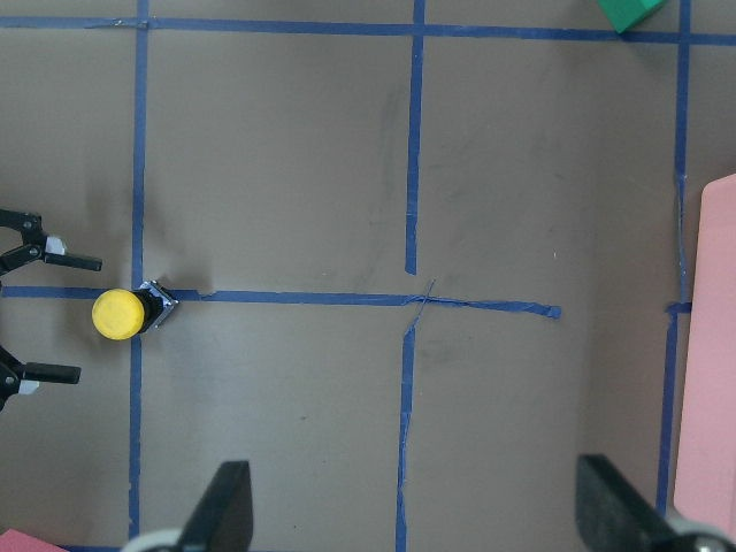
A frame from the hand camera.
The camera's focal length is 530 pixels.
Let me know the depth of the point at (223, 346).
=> It's about 47.6cm away.
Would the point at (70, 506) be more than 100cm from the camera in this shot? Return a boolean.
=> false
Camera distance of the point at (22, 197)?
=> Looks like 46.7cm.
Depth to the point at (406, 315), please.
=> The point at (406, 315) sits about 47.5cm away.
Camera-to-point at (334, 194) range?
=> Roughly 46.8cm.
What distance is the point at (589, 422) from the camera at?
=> Close to 48.1cm.
